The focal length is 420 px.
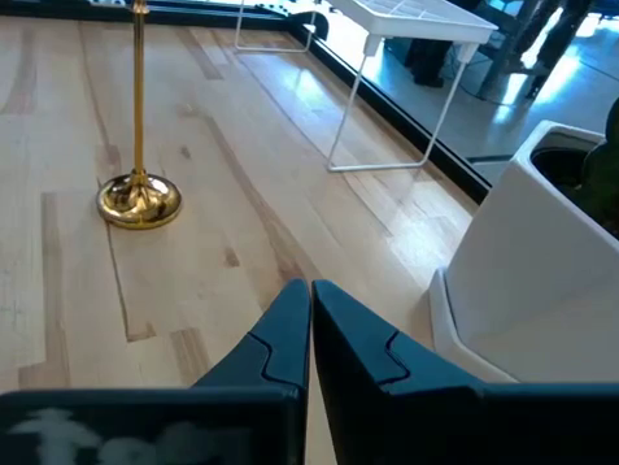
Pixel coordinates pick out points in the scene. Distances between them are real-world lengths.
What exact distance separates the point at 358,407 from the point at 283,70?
0.607 meters

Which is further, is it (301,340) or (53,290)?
(53,290)

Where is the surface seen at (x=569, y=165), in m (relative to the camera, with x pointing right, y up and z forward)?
(0.156, 0.040, 0.264)

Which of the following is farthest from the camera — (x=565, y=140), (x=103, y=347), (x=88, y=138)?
(x=88, y=138)

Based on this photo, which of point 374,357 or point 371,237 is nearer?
point 374,357

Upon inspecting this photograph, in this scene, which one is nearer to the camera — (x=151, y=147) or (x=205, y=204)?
(x=205, y=204)

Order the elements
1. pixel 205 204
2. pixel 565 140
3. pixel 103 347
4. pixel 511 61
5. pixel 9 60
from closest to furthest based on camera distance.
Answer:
pixel 103 347 → pixel 565 140 → pixel 205 204 → pixel 9 60 → pixel 511 61

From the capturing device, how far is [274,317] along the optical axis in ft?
0.268

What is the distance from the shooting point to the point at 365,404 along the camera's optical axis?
0.220ft

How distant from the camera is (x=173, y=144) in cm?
41.0

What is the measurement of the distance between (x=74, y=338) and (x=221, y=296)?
9.4 centimetres

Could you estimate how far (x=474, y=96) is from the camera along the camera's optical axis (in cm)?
320.4

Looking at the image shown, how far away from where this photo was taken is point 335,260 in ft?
1.120

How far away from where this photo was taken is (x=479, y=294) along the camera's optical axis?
0.881ft

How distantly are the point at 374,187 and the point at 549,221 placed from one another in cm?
22.8

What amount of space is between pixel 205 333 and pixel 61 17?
1.902 feet

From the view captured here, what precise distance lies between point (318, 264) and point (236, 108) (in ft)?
0.838

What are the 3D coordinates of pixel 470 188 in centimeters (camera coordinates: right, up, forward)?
(17.0, 4.6, 46.1)

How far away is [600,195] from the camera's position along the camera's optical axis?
0.225 metres

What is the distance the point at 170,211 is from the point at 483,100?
333.2 centimetres

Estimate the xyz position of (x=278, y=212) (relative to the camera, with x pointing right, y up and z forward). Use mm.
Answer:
(-28, 18, 370)

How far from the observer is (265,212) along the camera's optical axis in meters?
0.365

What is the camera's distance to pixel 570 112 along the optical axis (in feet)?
10.996
